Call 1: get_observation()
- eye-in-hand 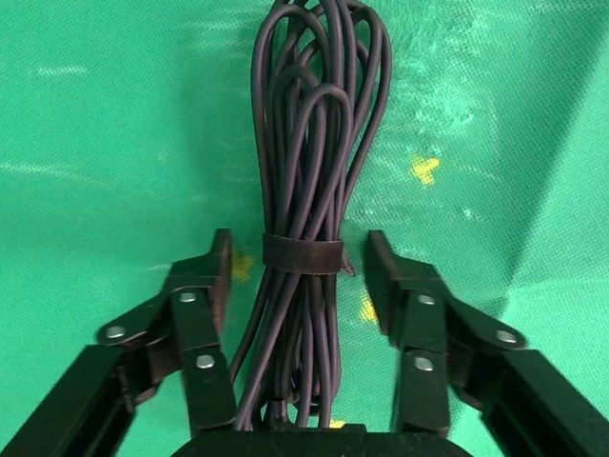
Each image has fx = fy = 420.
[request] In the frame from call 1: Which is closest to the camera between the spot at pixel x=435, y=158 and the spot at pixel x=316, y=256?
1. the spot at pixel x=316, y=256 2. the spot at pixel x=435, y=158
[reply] 1. the spot at pixel x=316, y=256
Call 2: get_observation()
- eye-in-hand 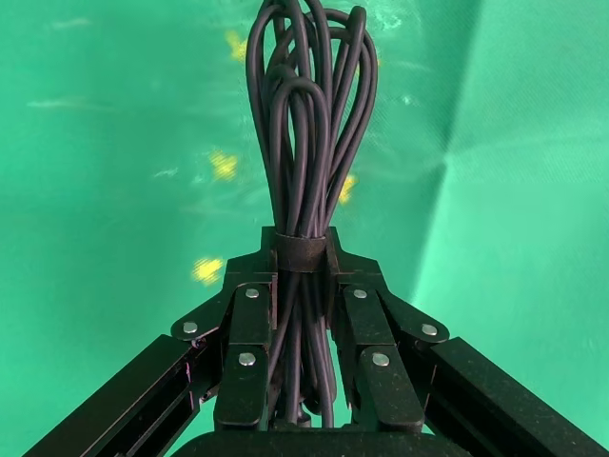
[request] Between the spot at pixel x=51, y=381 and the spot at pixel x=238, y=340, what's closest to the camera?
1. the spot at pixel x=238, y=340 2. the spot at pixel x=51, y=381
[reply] 1. the spot at pixel x=238, y=340
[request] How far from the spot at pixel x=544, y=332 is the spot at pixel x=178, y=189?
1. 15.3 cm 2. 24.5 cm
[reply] 2. 24.5 cm
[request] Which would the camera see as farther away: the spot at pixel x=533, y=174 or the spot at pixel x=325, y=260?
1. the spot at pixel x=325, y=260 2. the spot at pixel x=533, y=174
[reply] 2. the spot at pixel x=533, y=174
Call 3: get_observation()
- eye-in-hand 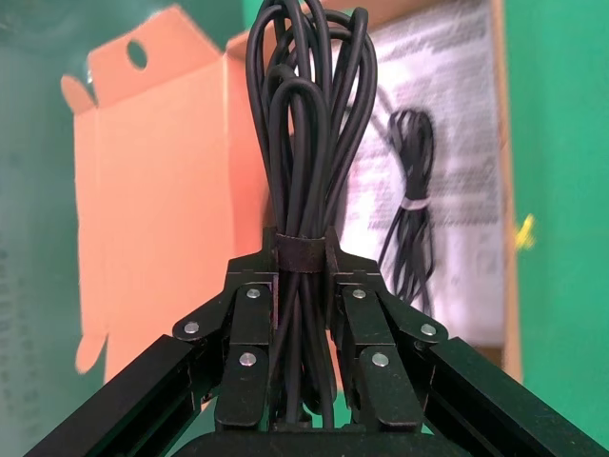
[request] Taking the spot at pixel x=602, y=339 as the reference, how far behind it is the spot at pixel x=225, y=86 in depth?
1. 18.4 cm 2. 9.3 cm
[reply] 2. 9.3 cm
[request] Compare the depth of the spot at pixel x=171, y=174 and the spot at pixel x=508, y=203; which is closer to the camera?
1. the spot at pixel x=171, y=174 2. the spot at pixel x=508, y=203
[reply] 2. the spot at pixel x=508, y=203
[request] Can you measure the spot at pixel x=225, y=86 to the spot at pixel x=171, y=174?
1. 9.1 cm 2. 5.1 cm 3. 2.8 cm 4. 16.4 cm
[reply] 1. 9.1 cm
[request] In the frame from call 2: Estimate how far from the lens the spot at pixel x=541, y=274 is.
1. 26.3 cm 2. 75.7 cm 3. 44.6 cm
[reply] 1. 26.3 cm
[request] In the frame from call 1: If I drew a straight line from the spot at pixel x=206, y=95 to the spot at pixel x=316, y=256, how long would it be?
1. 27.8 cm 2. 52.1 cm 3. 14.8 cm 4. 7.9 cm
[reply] 4. 7.9 cm
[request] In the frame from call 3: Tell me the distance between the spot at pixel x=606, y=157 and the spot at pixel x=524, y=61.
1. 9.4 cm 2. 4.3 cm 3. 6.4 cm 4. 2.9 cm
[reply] 3. 6.4 cm
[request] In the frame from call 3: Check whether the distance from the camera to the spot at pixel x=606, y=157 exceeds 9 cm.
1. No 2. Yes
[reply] 2. Yes
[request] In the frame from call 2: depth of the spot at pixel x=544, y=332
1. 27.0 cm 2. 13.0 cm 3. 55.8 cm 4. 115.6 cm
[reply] 1. 27.0 cm
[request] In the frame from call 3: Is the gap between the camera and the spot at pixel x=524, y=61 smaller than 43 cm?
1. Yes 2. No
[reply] 1. Yes
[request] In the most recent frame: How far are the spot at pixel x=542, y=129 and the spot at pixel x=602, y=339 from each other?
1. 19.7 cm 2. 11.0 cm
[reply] 2. 11.0 cm
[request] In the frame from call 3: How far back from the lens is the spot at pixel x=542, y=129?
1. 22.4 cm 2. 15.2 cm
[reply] 1. 22.4 cm
